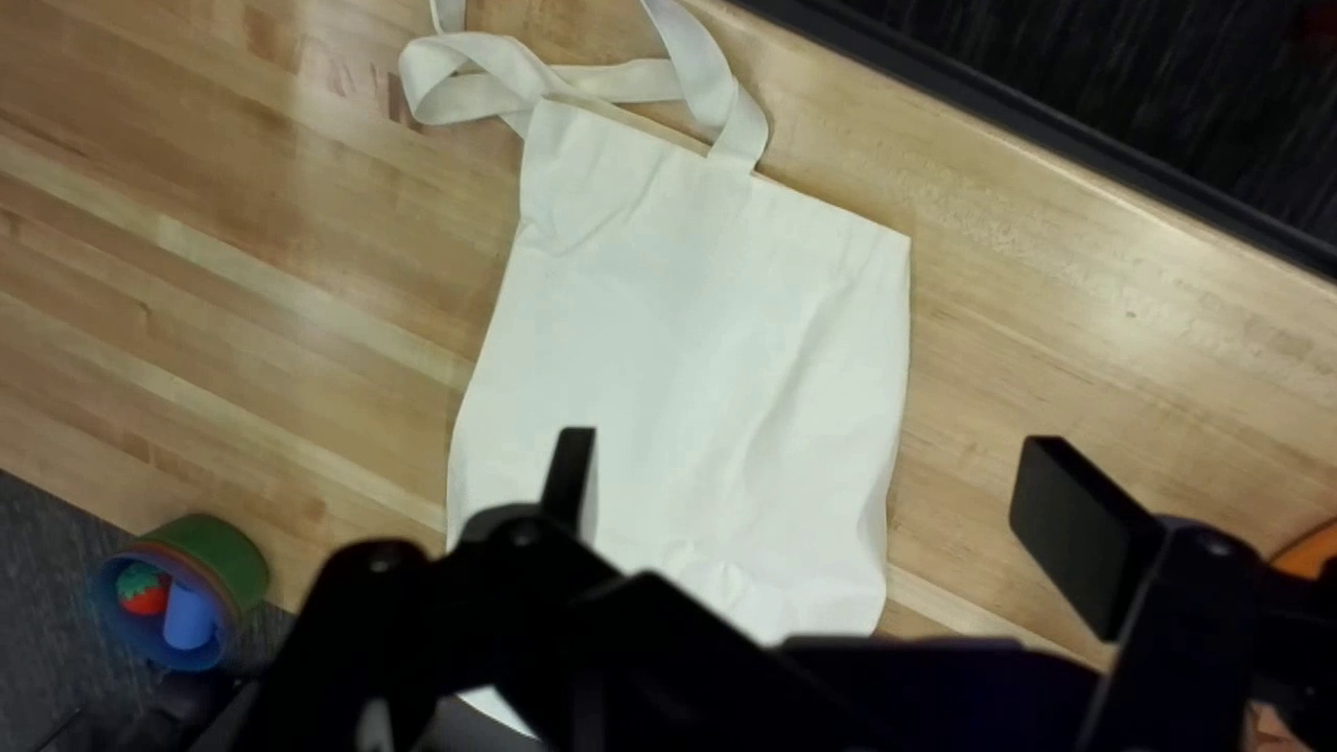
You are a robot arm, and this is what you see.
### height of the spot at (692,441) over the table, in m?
0.053 meters

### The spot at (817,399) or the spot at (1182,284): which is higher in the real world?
the spot at (817,399)

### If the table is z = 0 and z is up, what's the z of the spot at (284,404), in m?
0.000 meters

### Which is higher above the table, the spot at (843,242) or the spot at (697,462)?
the spot at (697,462)

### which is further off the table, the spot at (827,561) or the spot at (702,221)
the spot at (827,561)

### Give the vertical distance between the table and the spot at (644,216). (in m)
0.023 meters

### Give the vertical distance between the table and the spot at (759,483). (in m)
0.062 meters

